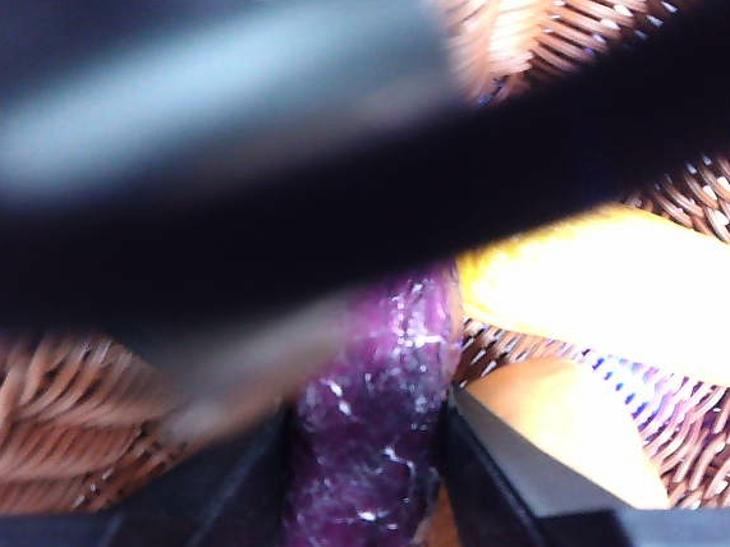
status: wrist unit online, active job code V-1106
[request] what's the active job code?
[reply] the active job code is V-1106.
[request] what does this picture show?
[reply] a close-up of a shiny purple item between dark gripper jaws, with yellow items and brown wicker behind it.
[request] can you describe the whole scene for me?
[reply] a shiny, wrinkly purple item sits between dark gripper jaws, with bright, washed-out yellow items to its right. brown woven wicker shows behind them. a dark, blurry shape cuts across the upper part of the view.
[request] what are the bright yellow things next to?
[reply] the shiny purple item
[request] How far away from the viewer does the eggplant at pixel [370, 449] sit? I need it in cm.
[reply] Somewhere near 10.2 cm.
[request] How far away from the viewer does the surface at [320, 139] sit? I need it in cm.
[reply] Roughly 13.9 cm.
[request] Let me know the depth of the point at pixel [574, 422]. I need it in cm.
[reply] Roughly 16.2 cm.
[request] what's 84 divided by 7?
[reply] it's 12
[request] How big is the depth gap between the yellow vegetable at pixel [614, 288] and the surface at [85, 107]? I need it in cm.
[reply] Around 7.4 cm, I think.
